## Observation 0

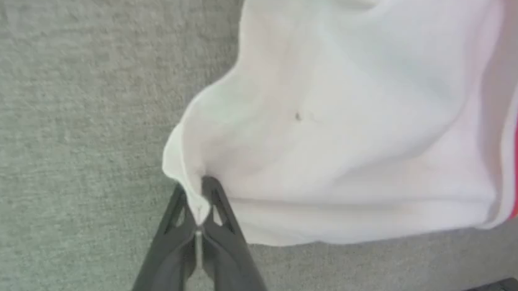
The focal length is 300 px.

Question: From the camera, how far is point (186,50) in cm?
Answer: 10 cm

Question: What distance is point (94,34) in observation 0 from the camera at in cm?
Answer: 9 cm

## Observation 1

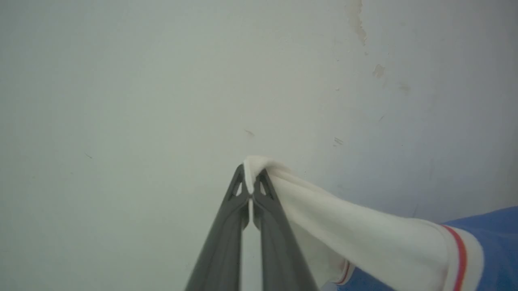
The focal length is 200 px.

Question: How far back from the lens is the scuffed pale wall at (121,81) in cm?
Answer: 22 cm

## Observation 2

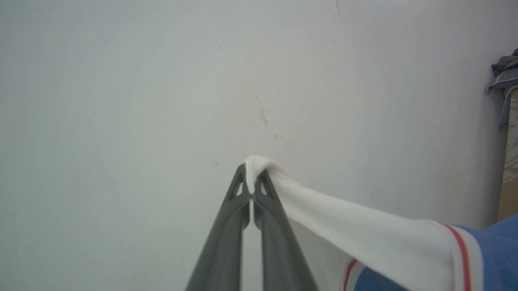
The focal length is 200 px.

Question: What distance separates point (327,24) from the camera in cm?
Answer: 57 cm

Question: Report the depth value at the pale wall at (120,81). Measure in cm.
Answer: 46 cm

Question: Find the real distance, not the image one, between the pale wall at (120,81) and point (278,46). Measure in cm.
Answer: 41 cm

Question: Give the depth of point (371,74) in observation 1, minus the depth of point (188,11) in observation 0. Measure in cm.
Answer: 16 cm

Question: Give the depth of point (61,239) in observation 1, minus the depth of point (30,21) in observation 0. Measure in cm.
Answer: 19 cm

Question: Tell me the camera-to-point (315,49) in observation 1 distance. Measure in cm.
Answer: 24 cm

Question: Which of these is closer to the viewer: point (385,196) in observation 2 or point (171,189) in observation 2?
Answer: point (171,189) in observation 2

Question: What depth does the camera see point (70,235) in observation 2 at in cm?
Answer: 47 cm

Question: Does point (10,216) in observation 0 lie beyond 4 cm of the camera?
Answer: yep

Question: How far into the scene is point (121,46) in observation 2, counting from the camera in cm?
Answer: 45 cm

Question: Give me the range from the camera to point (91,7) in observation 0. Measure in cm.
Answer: 9 cm

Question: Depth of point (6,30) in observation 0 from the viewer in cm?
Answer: 8 cm

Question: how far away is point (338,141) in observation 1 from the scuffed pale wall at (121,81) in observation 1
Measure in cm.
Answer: 28 cm

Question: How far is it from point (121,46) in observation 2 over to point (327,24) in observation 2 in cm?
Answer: 55 cm

